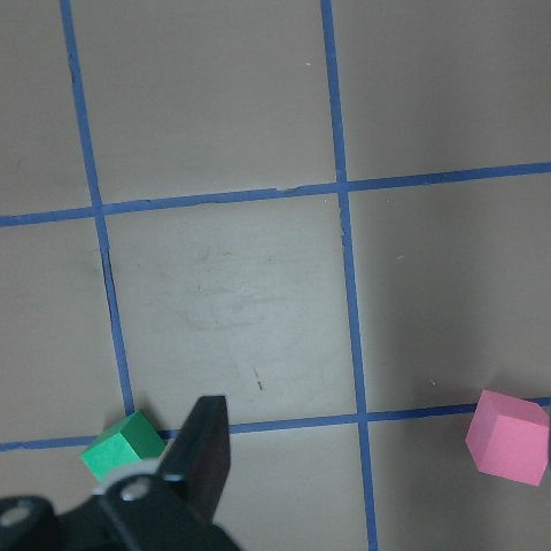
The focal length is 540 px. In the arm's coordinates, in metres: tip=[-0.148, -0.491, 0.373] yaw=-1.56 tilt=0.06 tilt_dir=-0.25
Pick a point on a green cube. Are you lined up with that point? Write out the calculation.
Green cube: pixel (122, 447)
Where the gripper would land: (364, 258)
Gap right in the image ≈ -0.235 m
Gap up in the image ≈ -0.171 m
Image right, in the arm's axes = (cos(yaw), sin(yaw)) = (cos(-1.56), sin(-1.56)) = (0.011, -1.000)
Image up, in the arm's axes = (-sin(yaw), cos(yaw)) = (1.000, 0.011)
Move = gap right × image right + gap up × image up = -0.235 × (0.011, -1.000) + (-0.171) × (1.000, 0.011) = (-0.174, 0.233) m
Target = tip + move = (-0.148, -0.491) + (-0.174, 0.233) = (-0.322, -0.258) m
Length of the move = √((-0.174)² + 0.233²) = 0.291 m
Lined up (within 0.02 m)? 0.291 ≥ 0.02, so no
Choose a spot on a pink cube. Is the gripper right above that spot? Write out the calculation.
Pink cube: pixel (510, 436)
Where the gripper would land: (364, 258)
Gap right in the image ≈ 0.129 m
Gap up in the image ≈ -0.160 m
Image right, in the arm's axes = (cos(yaw), sin(yaw)) = (cos(-1.56), sin(-1.56)) = (0.011, -1.000)
Image up, in the arm's axes = (-sin(yaw), cos(yaw)) = (1.000, 0.011)
Move = gap right × image right + gap up × image up = 0.129 × (0.011, -1.000) + (-0.160) × (1.000, 0.011) = (-0.159, -0.131) m
Target = tip + move = (-0.148, -0.491) + (-0.159, -0.131) = (-0.307, -0.622) m
Length of the move = √((-0.159)² + (-0.131)²) = 0.206 m
Lined up (within 0.02 m)? 0.206 ≥ 0.02, so no
